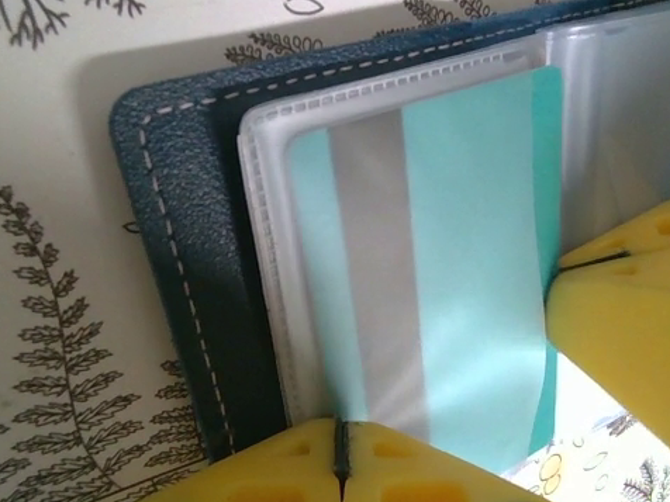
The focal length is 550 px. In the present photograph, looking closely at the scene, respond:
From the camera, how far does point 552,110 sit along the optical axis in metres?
0.099

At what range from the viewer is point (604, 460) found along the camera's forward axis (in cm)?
16.3

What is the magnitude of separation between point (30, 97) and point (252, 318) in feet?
0.135

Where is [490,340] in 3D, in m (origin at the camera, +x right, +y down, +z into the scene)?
(0.030, 0.017, 0.106)

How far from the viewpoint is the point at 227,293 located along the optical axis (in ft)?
0.259

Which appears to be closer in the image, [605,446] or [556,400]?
[556,400]

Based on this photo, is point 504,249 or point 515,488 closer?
point 515,488

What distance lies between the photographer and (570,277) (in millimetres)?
107

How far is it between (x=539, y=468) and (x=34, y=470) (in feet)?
0.398

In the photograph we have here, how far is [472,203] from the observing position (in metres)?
0.094

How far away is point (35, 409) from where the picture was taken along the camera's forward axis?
72 millimetres

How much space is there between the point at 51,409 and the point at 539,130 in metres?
0.090

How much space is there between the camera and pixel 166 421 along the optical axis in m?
0.082

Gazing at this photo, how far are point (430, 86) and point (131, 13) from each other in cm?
4.4

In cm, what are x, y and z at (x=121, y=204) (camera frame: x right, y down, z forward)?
(-2.8, -0.6, 7.1)

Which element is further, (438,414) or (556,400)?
(556,400)

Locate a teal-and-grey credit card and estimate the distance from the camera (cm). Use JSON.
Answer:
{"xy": [438, 276], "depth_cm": 9.5}

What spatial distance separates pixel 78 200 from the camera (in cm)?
6.8
